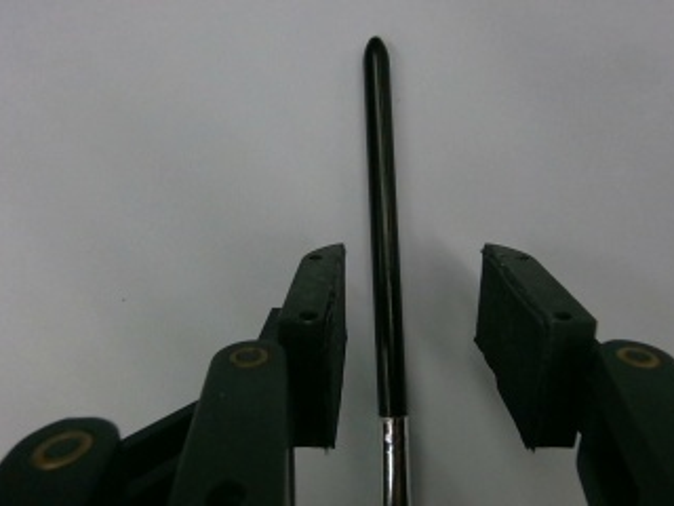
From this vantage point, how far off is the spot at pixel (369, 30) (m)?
0.131

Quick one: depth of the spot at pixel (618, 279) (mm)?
117

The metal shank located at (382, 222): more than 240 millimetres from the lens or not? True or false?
false

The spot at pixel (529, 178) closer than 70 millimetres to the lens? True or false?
false

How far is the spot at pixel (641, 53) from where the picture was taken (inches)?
4.8

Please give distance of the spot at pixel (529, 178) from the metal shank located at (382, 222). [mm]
43

